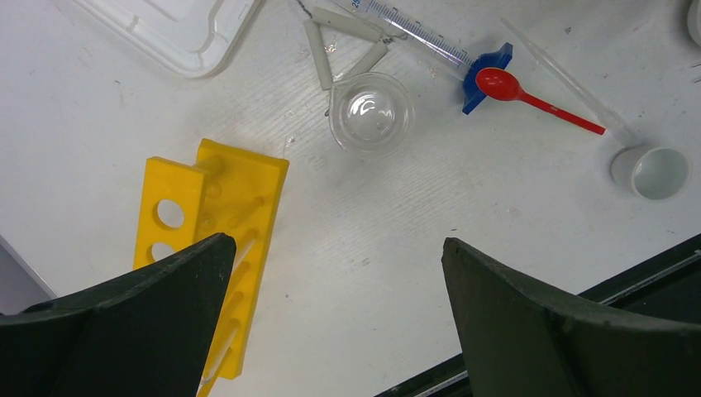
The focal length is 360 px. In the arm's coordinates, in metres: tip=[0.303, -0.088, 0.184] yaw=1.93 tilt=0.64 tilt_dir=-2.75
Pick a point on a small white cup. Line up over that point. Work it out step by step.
Small white cup: pixel (653, 172)
Spot straight below the gripper: (350, 173)
Offset right in the image ≈ 0.252 m
Offset up in the image ≈ 0.008 m
Image right, in the arm's axes = (cos(yaw), sin(yaw)) = (cos(1.93), sin(1.93)) = (-0.352, 0.936)
Image up, in the arm's axes = (-sin(yaw), cos(yaw)) = (-0.936, -0.352)
Move = offset right × image right + offset up × image up = 0.252 × (-0.352, 0.936) + 0.008 × (-0.936, -0.352) = (-0.096, 0.233) m
Target = tip + move = (0.303, -0.088) + (-0.096, 0.233) = (0.207, 0.145) m
Length of the move = √((-0.096)² + 0.233²) = 0.252 m
Lined up before moving (within 0.02 m)? 0.252 ≥ 0.02, so no
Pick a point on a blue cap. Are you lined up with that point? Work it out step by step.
Blue cap: pixel (488, 62)
Spot straight below the gripper: (350, 173)
Offset right in the image ≈ 0.101 m
Offset up in the image ≈ 0.089 m
Image right, in the arm's axes = (cos(yaw), sin(yaw)) = (cos(1.93), sin(1.93)) = (-0.352, 0.936)
Image up, in the arm's axes = (-sin(yaw), cos(yaw)) = (-0.936, -0.352)
Move = offset right × image right + offset up × image up = 0.101 × (-0.352, 0.936) + 0.089 × (-0.936, -0.352) = (-0.119, 0.063) m
Target = tip + move = (0.303, -0.088) + (-0.119, 0.063) = (0.184, -0.025) m
Length of the move = √((-0.119)² + 0.063²) = 0.135 m
Lined up (within 0.02 m)? 0.135 ≥ 0.02, so no
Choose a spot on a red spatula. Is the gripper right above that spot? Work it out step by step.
Red spatula: pixel (537, 99)
Spot straight below the gripper: (350, 173)
Offset right in the image ≈ 0.142 m
Offset up in the image ≈ 0.064 m
Image right, in the arm's axes = (cos(yaw), sin(yaw)) = (cos(1.93), sin(1.93)) = (-0.352, 0.936)
Image up, in the arm's axes = (-sin(yaw), cos(yaw)) = (-0.936, -0.352)
Move = offset right × image right + offset up × image up = 0.142 × (-0.352, 0.936) + 0.064 × (-0.936, -0.352) = (-0.110, 0.110) m
Target = tip + move = (0.303, -0.088) + (-0.110, 0.110) = (0.193, 0.022) m
Length of the move = √((-0.110)² + 0.110²) = 0.156 m
Lined up (within 0.02 m)? 0.156 ≥ 0.02, so no
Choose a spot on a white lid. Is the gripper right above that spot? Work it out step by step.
White lid: pixel (174, 29)
Spot straight below the gripper: (350, 173)
Offset right in the image ≈ -0.144 m
Offset up in the image ≈ 0.119 m
Image right, in the arm's axes = (cos(yaw), sin(yaw)) = (cos(1.93), sin(1.93)) = (-0.352, 0.936)
Image up, in the arm's axes = (-sin(yaw), cos(yaw)) = (-0.936, -0.352)
Move = offset right × image right + offset up × image up = -0.144 × (-0.352, 0.936) + 0.119 × (-0.936, -0.352) = (-0.061, -0.177) m
Target = tip + move = (0.303, -0.088) + (-0.061, -0.177) = (0.242, -0.265) m
Length of the move = √((-0.061)² + (-0.177)²) = 0.187 m
Lined up (within 0.02 m)? 0.187 ≥ 0.02, so no
